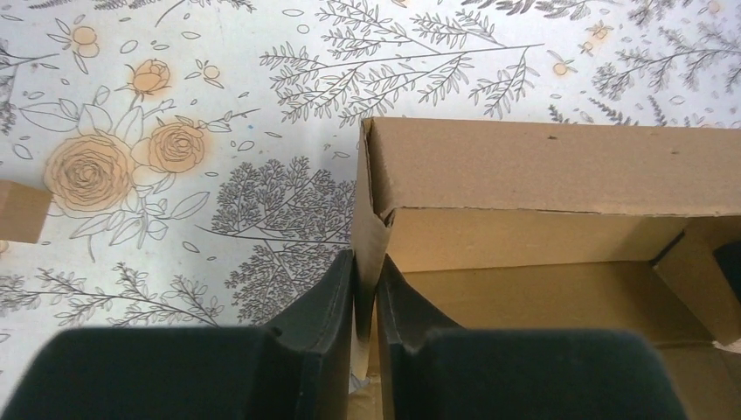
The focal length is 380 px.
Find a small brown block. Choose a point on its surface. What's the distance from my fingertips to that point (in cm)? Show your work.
Where the fingertips would meet: pixel (366, 261), depth ≈ 14.9 cm
Small brown block: pixel (24, 200), depth ≈ 15.8 cm
Ahead = object depth - fingertip depth = 15.8 - 14.9 = 0.9 cm
Right of the fingertips ≈ -14.6 cm
Down from the fingertips ≈ -2.4 cm
Straight-line distance = √(ahead² + right² + down²) = √(0.9² + (-14.6)² + (-2.4)²) = 14.8 cm
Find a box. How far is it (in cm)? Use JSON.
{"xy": [551, 225], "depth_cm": 18.0}
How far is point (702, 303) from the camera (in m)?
0.187
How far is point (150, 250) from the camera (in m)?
0.177
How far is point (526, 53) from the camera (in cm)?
22.8
